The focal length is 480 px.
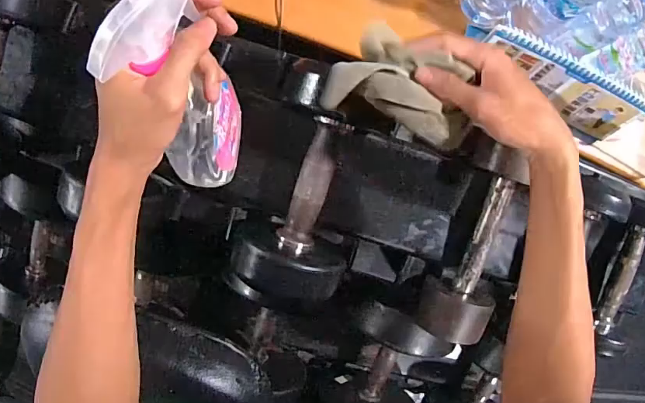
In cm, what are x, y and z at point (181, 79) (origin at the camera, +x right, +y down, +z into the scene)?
(-7.7, -6.6, 24.5)

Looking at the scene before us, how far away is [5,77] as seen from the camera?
489mm

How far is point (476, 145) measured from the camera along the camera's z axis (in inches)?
20.64

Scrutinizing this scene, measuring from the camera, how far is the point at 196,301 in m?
0.844

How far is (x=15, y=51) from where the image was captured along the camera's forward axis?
0.494 meters

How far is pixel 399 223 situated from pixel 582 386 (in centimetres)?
28.3

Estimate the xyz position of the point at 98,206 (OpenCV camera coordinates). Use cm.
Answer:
(-13.6, 0.5, 26.8)

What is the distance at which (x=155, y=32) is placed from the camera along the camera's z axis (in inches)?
9.33

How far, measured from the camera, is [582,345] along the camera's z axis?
0.335 meters

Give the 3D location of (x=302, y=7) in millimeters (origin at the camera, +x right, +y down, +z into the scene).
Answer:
(-24, -252, 584)

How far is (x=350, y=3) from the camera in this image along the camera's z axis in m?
0.588

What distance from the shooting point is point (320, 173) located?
1.601 ft

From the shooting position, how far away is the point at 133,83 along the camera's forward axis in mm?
245
